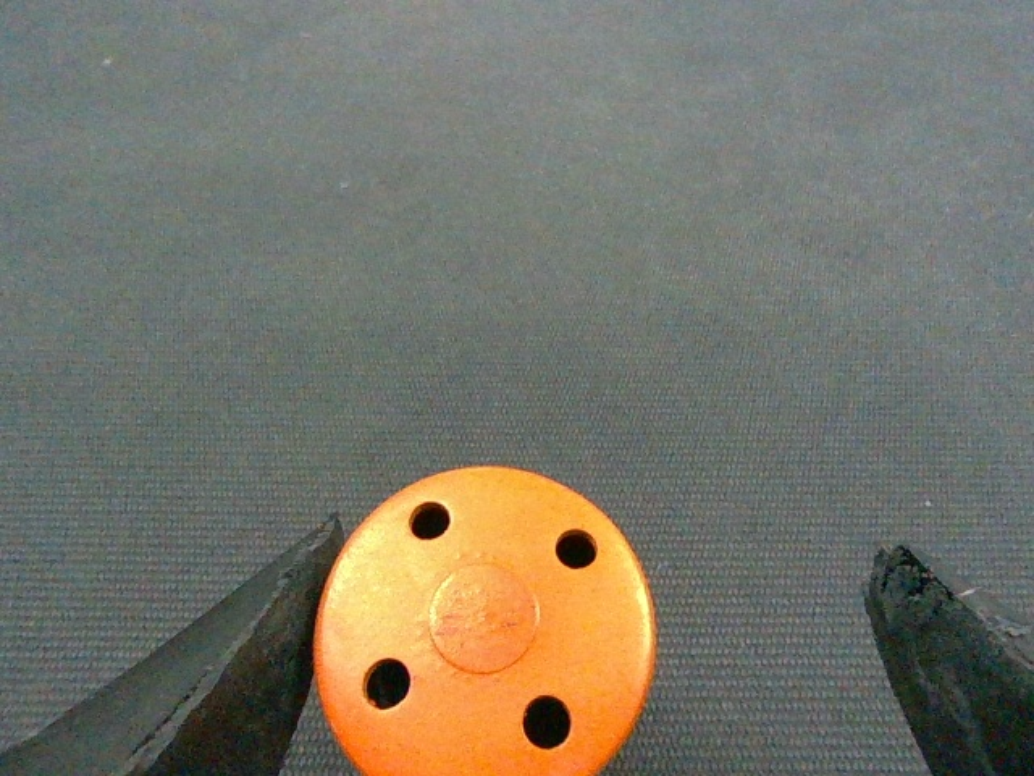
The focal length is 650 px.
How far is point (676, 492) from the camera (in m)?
0.182
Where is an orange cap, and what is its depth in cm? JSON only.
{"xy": [487, 645], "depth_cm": 7.8}
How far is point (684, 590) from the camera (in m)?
0.164
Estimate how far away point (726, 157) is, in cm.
28.7
